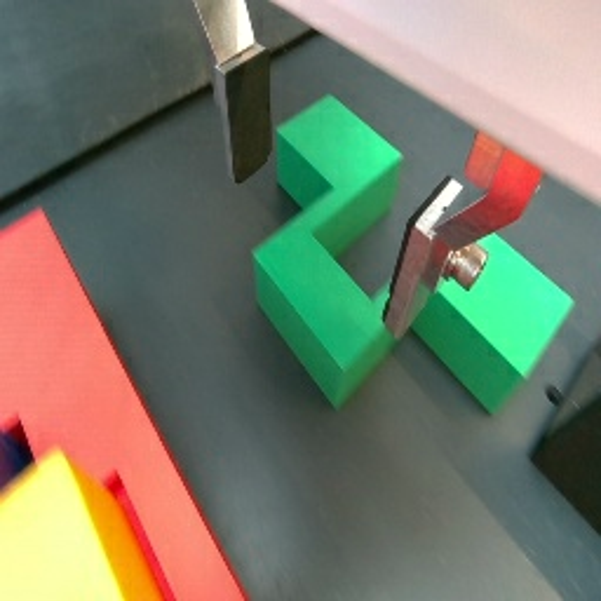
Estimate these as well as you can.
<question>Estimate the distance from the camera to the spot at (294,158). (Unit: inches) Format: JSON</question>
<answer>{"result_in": 8.4}</answer>
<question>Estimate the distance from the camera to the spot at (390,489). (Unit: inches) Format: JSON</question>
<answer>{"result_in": 6.1}</answer>
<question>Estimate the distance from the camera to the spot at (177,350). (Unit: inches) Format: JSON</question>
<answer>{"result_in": 7.2}</answer>
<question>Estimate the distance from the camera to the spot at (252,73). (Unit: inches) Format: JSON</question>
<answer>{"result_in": 6.0}</answer>
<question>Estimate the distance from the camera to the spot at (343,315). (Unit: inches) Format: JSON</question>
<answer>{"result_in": 6.3}</answer>
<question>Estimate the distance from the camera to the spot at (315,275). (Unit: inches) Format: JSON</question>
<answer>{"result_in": 6.7}</answer>
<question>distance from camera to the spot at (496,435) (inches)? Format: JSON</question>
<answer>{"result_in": 6.6}</answer>
